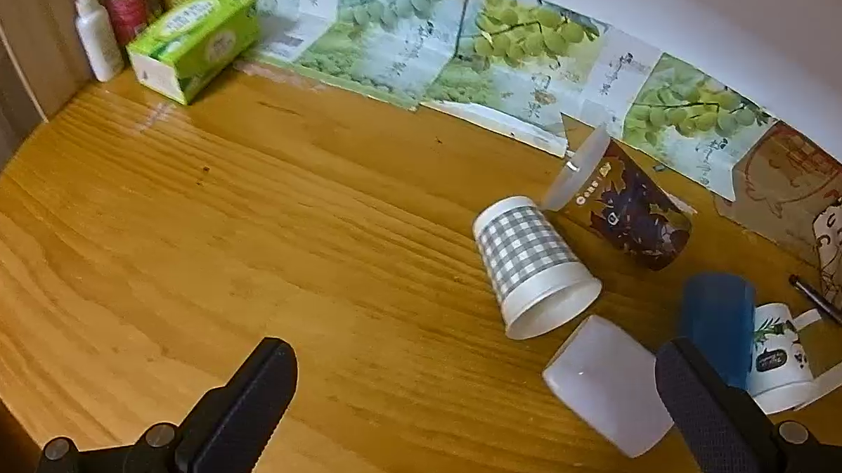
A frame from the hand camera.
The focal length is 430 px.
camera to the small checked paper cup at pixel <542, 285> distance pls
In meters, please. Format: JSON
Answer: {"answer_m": 0.260}
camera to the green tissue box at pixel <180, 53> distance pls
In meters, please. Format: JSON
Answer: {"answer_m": 0.321}
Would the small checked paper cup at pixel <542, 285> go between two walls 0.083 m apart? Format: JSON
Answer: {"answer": true}
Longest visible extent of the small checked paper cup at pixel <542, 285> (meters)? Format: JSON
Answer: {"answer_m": 0.100}
